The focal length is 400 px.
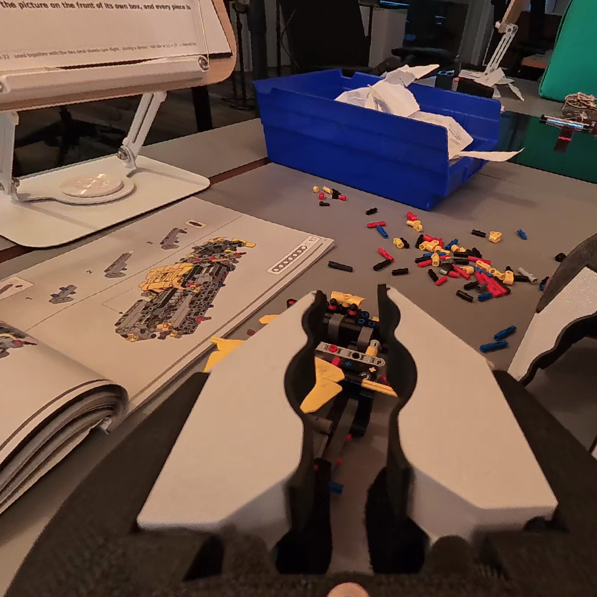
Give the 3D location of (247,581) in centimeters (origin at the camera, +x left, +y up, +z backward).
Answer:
(0.6, -3.7, -5.1)

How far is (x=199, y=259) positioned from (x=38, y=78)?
6.67 inches

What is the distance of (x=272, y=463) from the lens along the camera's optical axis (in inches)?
2.82

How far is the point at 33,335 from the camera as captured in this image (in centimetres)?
31.1

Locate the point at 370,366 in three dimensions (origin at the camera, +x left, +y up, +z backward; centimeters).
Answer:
(-4.8, -4.4, -24.9)

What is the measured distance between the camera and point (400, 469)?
6.9 cm

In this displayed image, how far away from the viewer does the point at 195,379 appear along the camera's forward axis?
0.313 feet

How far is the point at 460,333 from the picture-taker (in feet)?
1.02

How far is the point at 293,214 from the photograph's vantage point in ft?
1.59

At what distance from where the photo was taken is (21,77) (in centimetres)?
33.7

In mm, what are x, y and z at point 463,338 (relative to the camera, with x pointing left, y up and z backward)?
(-136, -33, -307)

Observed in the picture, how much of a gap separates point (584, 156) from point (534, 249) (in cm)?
46.3

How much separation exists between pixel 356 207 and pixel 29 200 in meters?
0.36

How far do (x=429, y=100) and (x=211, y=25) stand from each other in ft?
1.08

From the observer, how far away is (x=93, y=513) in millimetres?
67

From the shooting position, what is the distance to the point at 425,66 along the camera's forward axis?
0.59 m
